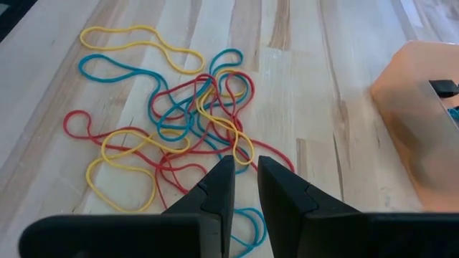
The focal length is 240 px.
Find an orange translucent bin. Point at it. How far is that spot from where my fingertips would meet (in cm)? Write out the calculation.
Where the fingertips would meet: pixel (251, 167), depth ≈ 10.9 cm
Orange translucent bin: pixel (421, 125), depth ≈ 22.7 cm
Ahead = object depth − fingertip depth = 22.7 − 10.9 = 11.8 cm
Right of the fingertips ≈ 17.8 cm
Down from the fingertips ≈ -2.1 cm
Distance = √(ahead² + right² + down²) = √(11.8² + 17.8² + (-2.1)²) = 21.5 cm
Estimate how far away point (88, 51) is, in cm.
25.3
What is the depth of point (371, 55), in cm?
33.5
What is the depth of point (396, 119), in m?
0.256
